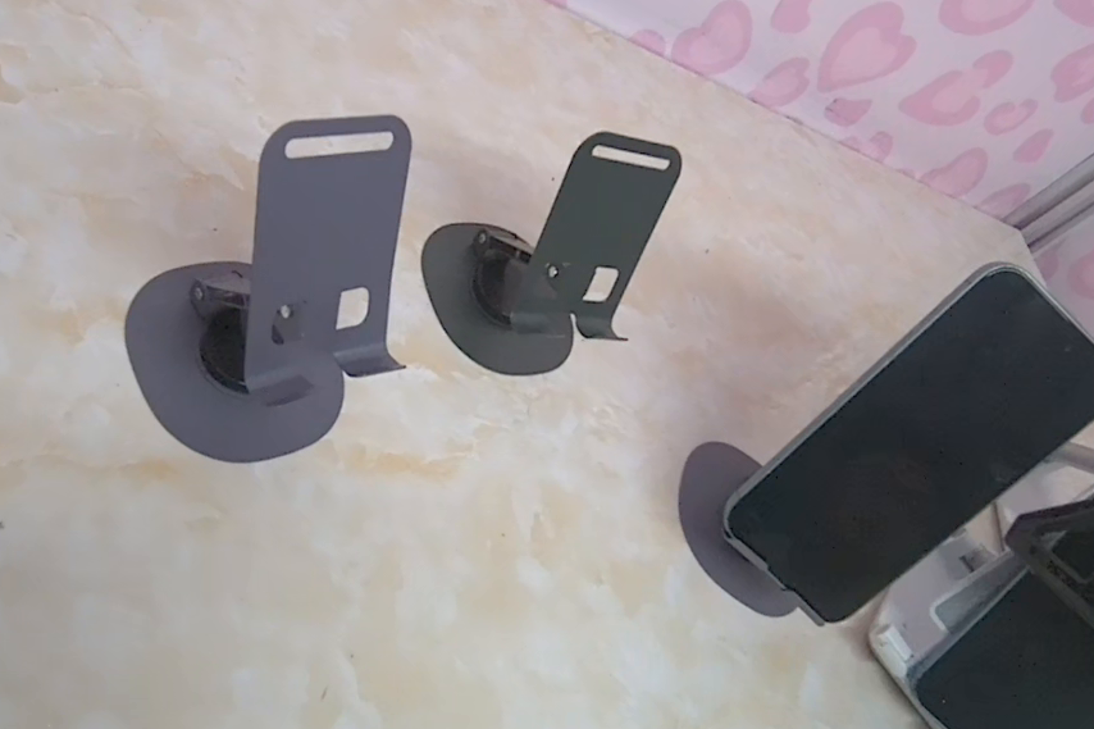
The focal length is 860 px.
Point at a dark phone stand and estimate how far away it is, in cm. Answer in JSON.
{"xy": [286, 350], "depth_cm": 28.5}
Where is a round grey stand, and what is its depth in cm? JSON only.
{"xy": [217, 420], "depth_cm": 31.8}
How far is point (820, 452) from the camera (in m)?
0.357
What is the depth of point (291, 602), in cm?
30.2
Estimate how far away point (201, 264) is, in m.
0.346
